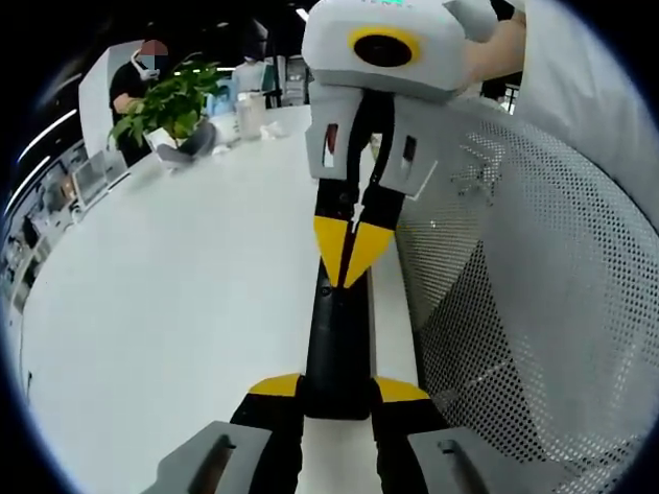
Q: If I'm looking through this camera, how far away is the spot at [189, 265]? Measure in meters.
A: roughly 0.19m
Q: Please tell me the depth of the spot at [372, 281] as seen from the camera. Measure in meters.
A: roughly 0.17m
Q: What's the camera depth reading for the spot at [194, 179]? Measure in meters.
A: roughly 0.36m
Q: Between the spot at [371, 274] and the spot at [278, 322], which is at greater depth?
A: the spot at [371, 274]
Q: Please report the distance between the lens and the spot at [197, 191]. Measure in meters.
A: roughly 0.31m
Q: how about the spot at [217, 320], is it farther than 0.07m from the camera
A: yes
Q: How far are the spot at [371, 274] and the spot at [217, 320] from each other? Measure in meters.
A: roughly 0.13m
